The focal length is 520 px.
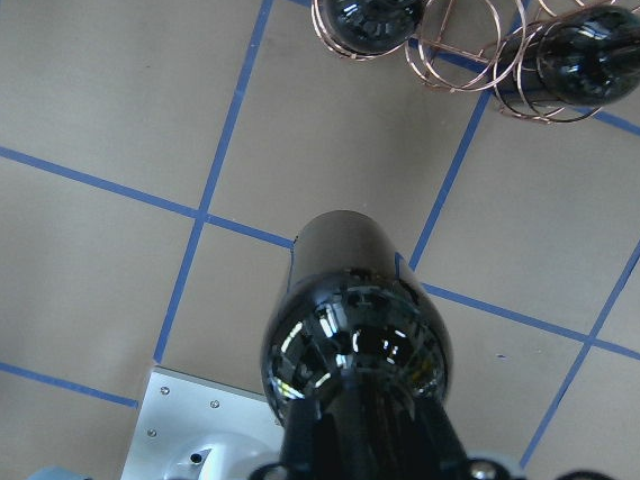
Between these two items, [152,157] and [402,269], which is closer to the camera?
[402,269]

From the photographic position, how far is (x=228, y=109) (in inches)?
20.91

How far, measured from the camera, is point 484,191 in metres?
0.563

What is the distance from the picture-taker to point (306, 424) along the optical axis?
0.139 meters

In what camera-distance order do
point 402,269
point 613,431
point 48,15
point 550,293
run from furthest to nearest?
point 613,431 > point 550,293 > point 48,15 > point 402,269

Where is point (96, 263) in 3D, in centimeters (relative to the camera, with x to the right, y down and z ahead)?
(-24.6, 2.6, 57.6)

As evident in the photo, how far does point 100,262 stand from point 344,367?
0.479m

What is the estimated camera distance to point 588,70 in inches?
14.31

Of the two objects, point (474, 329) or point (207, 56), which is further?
point (474, 329)

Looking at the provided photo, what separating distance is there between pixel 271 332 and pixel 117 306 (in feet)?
1.487

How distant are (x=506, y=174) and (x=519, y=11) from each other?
0.164 metres

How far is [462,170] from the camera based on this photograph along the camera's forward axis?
0.555 metres

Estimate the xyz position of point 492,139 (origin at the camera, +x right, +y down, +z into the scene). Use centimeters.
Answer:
(18.2, -10.6, 54.6)

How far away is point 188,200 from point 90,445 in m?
0.339

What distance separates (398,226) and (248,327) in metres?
0.208

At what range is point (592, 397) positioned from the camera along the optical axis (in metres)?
0.645

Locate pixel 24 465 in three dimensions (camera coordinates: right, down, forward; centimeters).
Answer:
(-36.8, 28.1, 65.1)

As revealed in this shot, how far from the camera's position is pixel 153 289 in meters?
0.586

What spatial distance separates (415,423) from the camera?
147 mm

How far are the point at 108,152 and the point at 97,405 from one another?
1.002 feet

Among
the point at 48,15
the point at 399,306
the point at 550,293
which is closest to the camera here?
the point at 399,306

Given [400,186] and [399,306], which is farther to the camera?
[400,186]

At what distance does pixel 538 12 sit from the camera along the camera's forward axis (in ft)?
1.671
